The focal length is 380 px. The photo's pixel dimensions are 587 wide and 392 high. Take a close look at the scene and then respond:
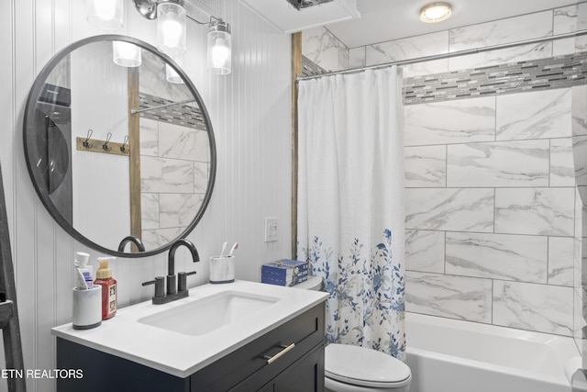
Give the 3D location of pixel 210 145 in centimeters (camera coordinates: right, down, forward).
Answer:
(-37, -22, 165)

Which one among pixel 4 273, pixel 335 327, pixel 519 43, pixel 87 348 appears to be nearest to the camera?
pixel 4 273

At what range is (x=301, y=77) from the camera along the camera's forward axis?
7.55ft

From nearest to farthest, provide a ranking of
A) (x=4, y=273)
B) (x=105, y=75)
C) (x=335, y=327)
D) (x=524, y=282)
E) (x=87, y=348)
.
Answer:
(x=4, y=273)
(x=87, y=348)
(x=105, y=75)
(x=335, y=327)
(x=524, y=282)

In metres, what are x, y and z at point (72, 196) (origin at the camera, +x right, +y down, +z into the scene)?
(-0.67, 0.00, 1.14)

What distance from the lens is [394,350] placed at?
196 centimetres

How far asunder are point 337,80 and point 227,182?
90 centimetres

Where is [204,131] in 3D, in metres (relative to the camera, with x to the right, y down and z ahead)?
(-0.38, -0.28, 1.63)

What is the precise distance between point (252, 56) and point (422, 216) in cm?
172

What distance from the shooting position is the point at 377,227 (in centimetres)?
206

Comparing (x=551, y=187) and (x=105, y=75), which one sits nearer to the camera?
(x=105, y=75)

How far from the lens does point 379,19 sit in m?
2.63

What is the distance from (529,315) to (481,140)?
1217 millimetres

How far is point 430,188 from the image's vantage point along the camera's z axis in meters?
2.82

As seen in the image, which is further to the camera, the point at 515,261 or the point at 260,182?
the point at 515,261

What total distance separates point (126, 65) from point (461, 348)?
8.54ft

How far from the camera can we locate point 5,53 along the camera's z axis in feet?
3.26

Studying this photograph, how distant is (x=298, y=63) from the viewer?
7.72ft

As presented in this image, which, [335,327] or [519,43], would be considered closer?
[519,43]

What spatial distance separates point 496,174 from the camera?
2.61 metres

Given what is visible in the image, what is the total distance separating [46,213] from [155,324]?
1.56 feet

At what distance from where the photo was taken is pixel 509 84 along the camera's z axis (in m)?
2.56
